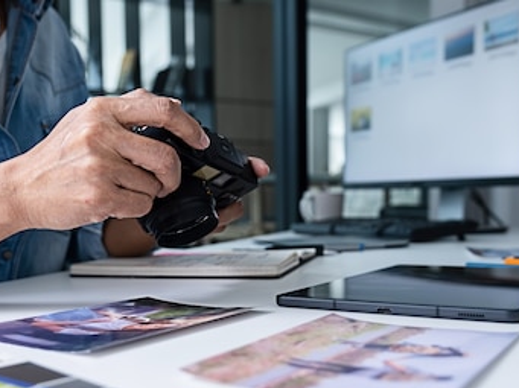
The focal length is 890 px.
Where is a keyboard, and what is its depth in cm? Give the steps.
Pixel: (390, 228)
Opposite edges: (291, 227), (475, 228)
Span in the image = sqrt((475 - 291)**2 + (228 - 227)**2) = 184 px
True span ~ 22.0 cm
Depth = focal length * true span / span in the image = 890 * 22.0 / 184 = 106.4 cm
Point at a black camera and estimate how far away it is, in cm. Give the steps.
Pixel: (197, 189)
Opposite edges: (160, 245), (229, 140)
Span in the image = sqrt((229 - 160)**2 + (245 - 140)**2) = 126 px
True span ~ 9.0 cm
Depth = focal length * true span / span in the image = 890 * 9.0 / 126 = 63.6 cm
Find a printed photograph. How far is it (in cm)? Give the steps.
Pixel: (361, 362)
Opposite edges: (184, 368), (516, 338)
Span in the image = sqrt((516 - 184)**2 + (368 - 338)**2) = 333 px
True span ~ 16.2 cm
Depth = focal length * true span / span in the image = 890 * 16.2 / 333 = 43.3 cm
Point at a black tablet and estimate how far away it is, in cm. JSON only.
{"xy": [439, 292], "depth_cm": 57.7}
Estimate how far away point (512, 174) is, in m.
1.08
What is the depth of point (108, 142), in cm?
56.4
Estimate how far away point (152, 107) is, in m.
0.57
